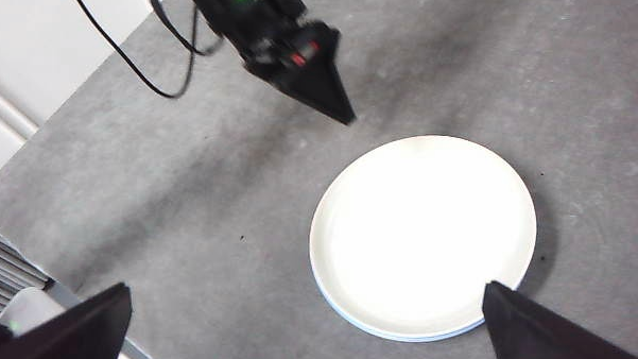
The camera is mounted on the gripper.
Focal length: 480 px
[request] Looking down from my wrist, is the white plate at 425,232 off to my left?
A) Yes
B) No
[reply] B
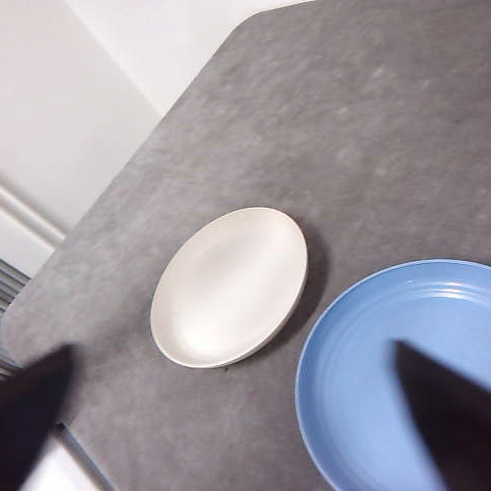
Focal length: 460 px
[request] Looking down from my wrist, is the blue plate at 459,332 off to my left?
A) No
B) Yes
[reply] A
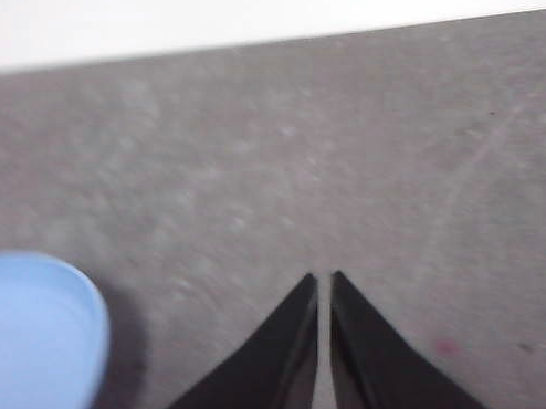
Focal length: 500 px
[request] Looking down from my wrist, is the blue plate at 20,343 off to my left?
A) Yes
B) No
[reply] A
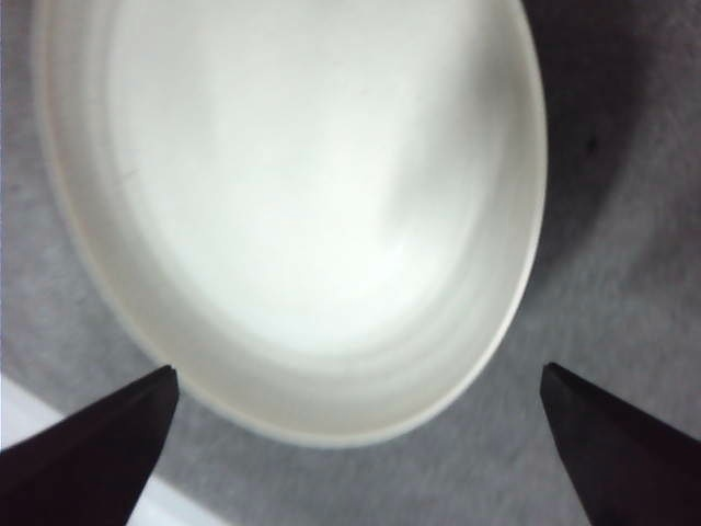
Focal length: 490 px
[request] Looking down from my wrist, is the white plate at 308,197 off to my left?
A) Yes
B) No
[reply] A
